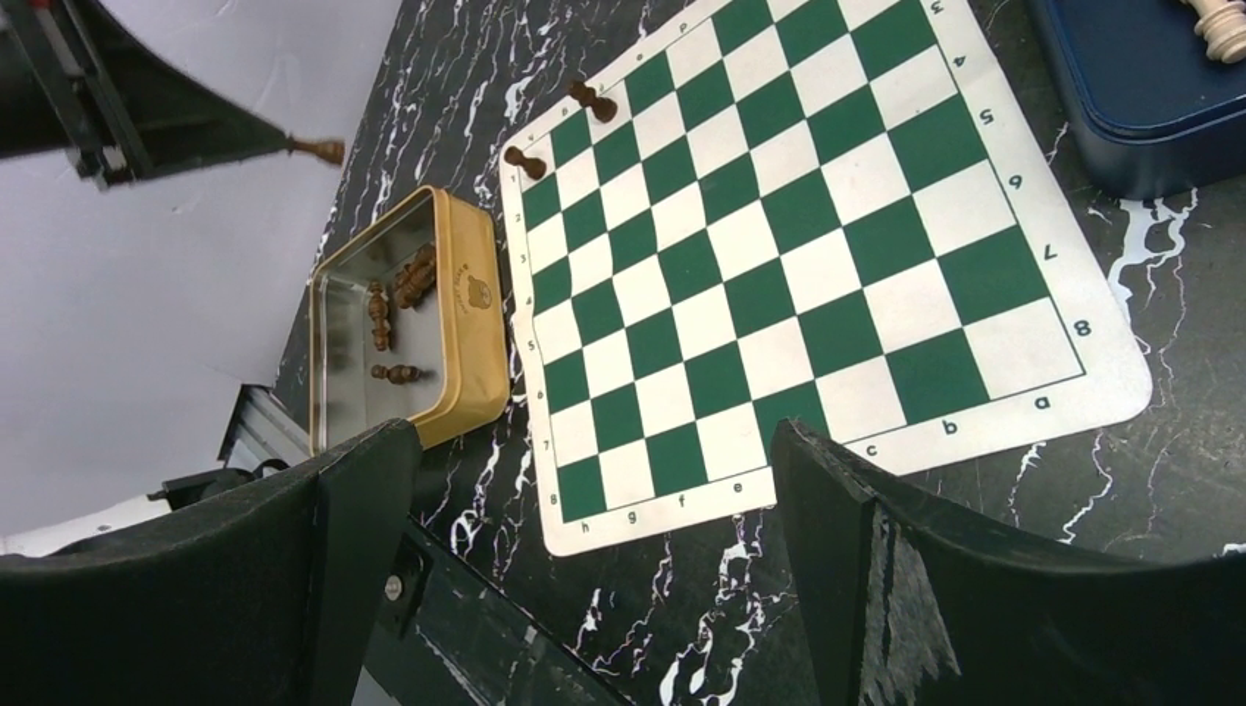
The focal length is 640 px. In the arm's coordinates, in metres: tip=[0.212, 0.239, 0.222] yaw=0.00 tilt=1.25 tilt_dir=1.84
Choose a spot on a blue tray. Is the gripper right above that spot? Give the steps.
Blue tray: pixel (1152, 99)
Where the gripper would land: (871, 487)
Offset right in the picture ≈ 0.135 m
Offset up in the picture ≈ 0.152 m
Picture right, in the arm's axes = (cos(yaw), sin(yaw)) = (cos(0.00), sin(0.00)) = (1.000, 0.000)
Picture up, in the arm's axes = (-sin(yaw), cos(yaw)) = (0.000, 1.000)
Move = offset right * picture right + offset up * picture up = 0.135 * (1.000, 0.000) + 0.152 * (0.000, 1.000) = (0.135, 0.152) m
New position = tip + move = (0.212, 0.239) + (0.135, 0.152) = (0.347, 0.391) m
Distance to move = sqrt(0.135^2 + 0.152^2) = 0.203 m
Lined up (within 0.02 m)? 0.203 >= 0.02, so no
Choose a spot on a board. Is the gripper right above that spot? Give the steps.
Board: pixel (798, 249)
Where the gripper would land: (871, 487)
Offset right in the picture ≈ -0.023 m
Offset up in the picture ≈ 0.130 m
Picture right, in the arm's axes = (cos(yaw), sin(yaw)) = (cos(0.00), sin(0.00)) = (1.000, 0.000)
Picture up, in the arm's axes = (-sin(yaw), cos(yaw)) = (0.000, 1.000)
Move = offset right * picture right + offset up * picture up = -0.023 * (1.000, 0.000) + 0.130 * (0.000, 1.000) = (-0.023, 0.130) m
New position = tip + move = (0.212, 0.239) + (-0.023, 0.130) = (0.189, 0.369) m
Distance to move = sqrt((-0.023)^2 + 0.130^2) = 0.132 m
Lined up (within 0.02 m)? 0.132 >= 0.02, so no
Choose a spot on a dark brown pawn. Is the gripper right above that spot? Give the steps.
Dark brown pawn: pixel (598, 103)
Where the gripper would land: (871, 487)
Offset right in the picture ≈ -0.150 m
Offset up in the picture ≈ 0.273 m
Picture right, in the arm's axes = (cos(yaw), sin(yaw)) = (cos(0.00), sin(0.00)) = (1.000, 0.000)
Picture up, in the arm's axes = (-sin(yaw), cos(yaw)) = (0.000, 1.000)
Move = offset right * picture right + offset up * picture up = -0.150 * (1.000, 0.000) + 0.273 * (0.000, 1.000) = (-0.150, 0.273) m
New position = tip + move = (0.212, 0.239) + (-0.150, 0.273) = (0.062, 0.512) m
Distance to move = sqrt((-0.150)^2 + 0.273^2) = 0.311 m
Lined up (within 0.02 m)? 0.311 >= 0.02, so no
